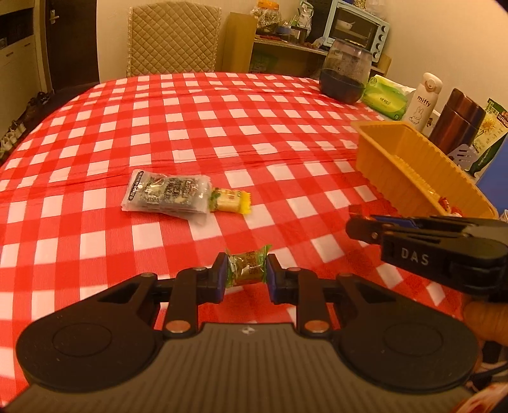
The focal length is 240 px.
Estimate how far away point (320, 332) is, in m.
0.06
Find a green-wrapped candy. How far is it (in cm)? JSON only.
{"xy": [247, 267], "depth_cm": 14.4}
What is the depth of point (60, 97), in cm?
191.3
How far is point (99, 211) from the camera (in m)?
0.21
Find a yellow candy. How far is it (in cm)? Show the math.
Pixel: (230, 202)
Edge pixels: (229, 212), (231, 189)
Size in the image = sqrt((231 - 229)^2 + (212 - 189)^2) = 23 px
Real size ≈ 2.4 cm
Distance from the camera = focal length * real size / size in the image = 240 * 2.4 / 23 = 25.0 cm
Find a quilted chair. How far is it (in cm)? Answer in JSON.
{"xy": [172, 41], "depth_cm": 86.3}
